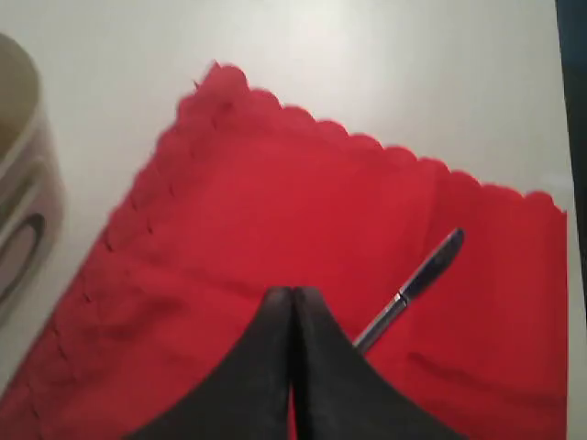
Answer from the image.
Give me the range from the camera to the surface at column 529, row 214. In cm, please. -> 44.8 cm
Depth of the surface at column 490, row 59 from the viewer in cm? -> 54.8 cm
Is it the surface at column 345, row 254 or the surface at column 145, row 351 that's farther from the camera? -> the surface at column 345, row 254
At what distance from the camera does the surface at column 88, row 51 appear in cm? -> 41.9 cm
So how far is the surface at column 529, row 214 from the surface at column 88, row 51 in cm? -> 44.8 cm
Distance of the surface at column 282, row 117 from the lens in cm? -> 43.0 cm
